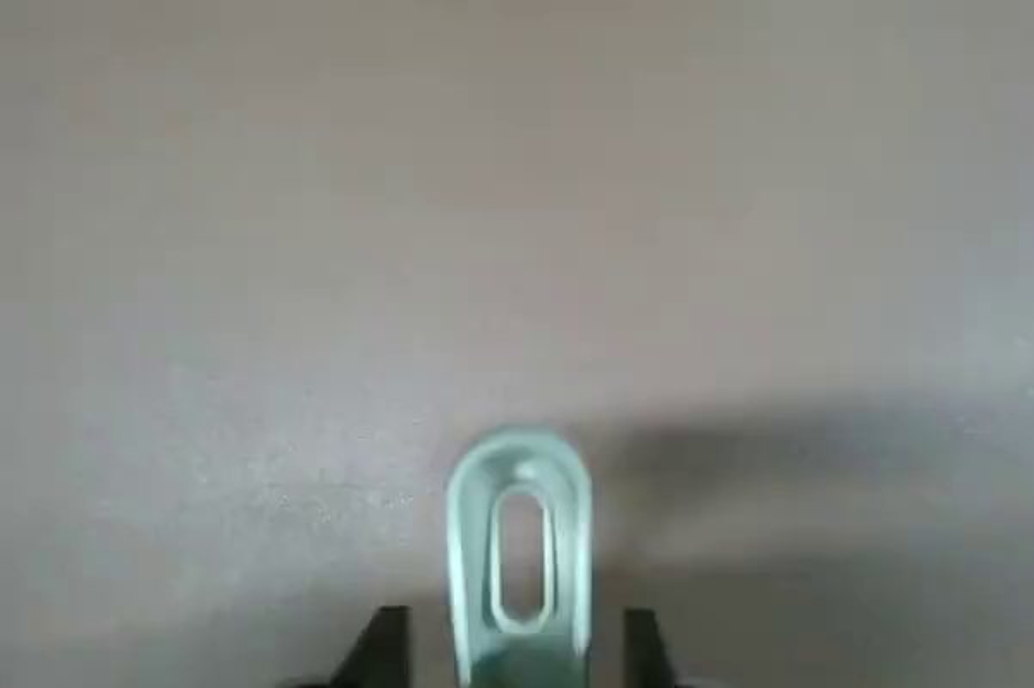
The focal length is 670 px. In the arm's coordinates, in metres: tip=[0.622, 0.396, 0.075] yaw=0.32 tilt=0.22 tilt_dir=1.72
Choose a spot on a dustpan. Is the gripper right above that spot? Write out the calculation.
Dustpan: at (525, 661)
Going straight down, the gripper lands at: (518, 638)
Offset right in the image ≈ 0.001 m
Offset up in the image ≈ -0.003 m
Image right, in the arm's axes = (cos(yaw), sin(yaw)) = (cos(0.32), sin(0.32)) = (0.949, 0.315)
Image up, in the arm's axes = (-sin(yaw), cos(yaw)) = (-0.315, 0.949)
Move = offset right * image right + offset up * image up = 0.001 * (0.949, 0.315) + (-0.003) * (-0.315, 0.949) = (0.002, -0.003) m
Target = tip + move = (0.622, 0.396) + (0.002, -0.003) = (0.624, 0.393) m
Distance to move = sqrt(0.002^2 + (-0.003)^2) = 0.004 m
Lined up (within 0.02 m)? 0.004 < 0.02, so yes
